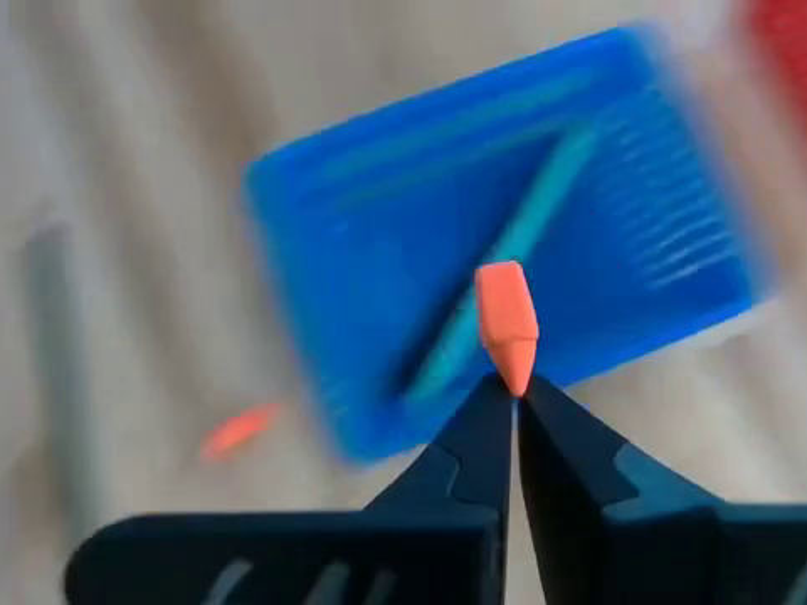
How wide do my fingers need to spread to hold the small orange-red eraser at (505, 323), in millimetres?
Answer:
11 mm, roughly.
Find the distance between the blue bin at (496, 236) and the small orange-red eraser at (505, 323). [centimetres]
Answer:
Roughly 14.1 cm.
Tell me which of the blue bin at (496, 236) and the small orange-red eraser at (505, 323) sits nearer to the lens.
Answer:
The closer one is the small orange-red eraser.
